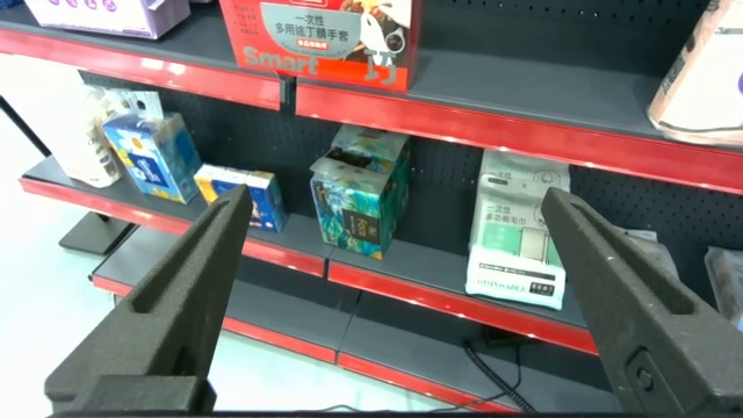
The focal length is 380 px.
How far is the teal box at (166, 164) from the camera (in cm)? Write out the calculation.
Actual size ≈ 19.2 cm
Endpoints: (137, 115), (188, 200)
Size in the image = √((188 - 137)² + (200 - 115)²) = 99 px
Depth = focal length · actual size / size in the image = 380 · 19.2 / 99 = 73.7 cm
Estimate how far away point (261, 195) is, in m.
0.708
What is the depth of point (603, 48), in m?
0.527
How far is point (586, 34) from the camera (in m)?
0.555
